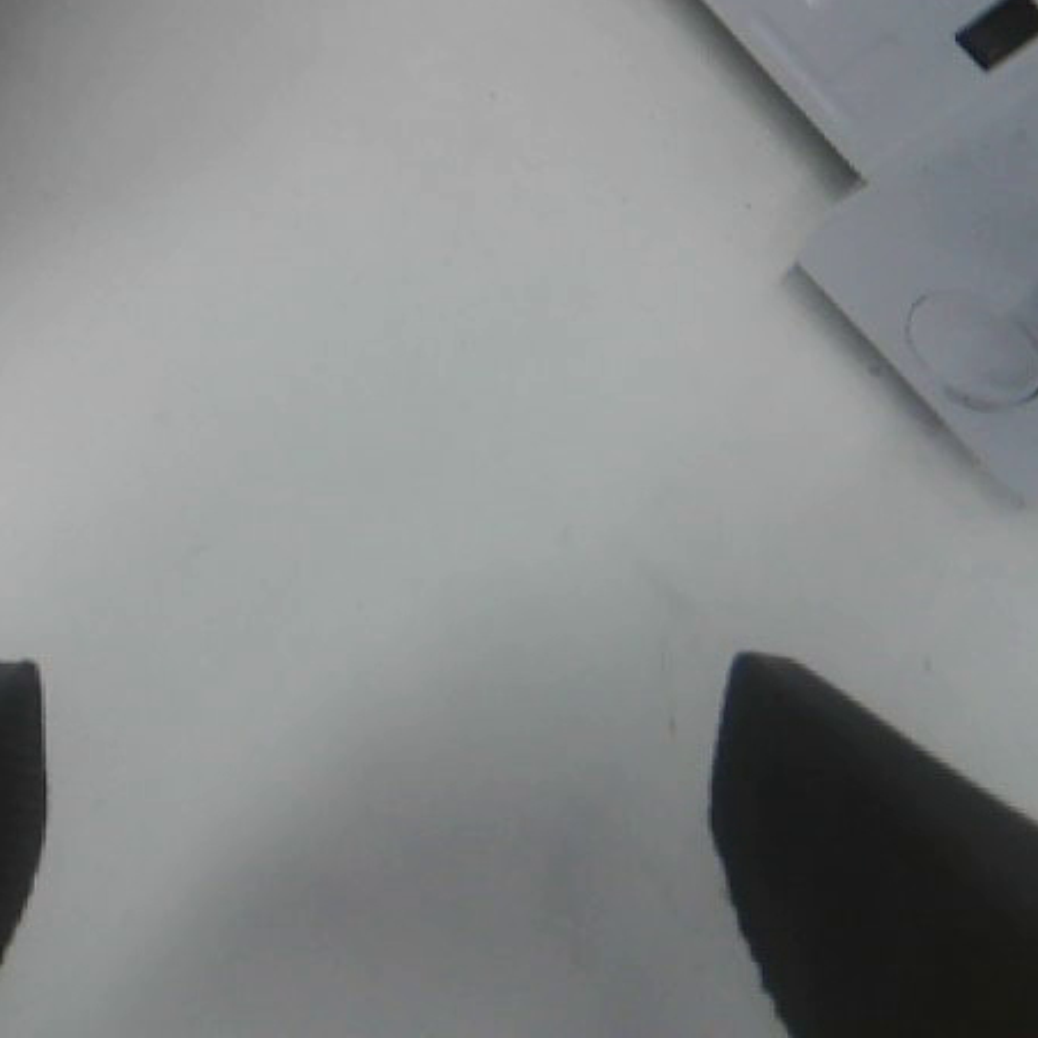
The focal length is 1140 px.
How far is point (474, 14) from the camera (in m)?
0.337
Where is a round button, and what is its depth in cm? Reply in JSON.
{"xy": [977, 350], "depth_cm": 28.6}
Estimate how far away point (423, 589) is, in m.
0.297
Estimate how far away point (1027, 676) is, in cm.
32.5
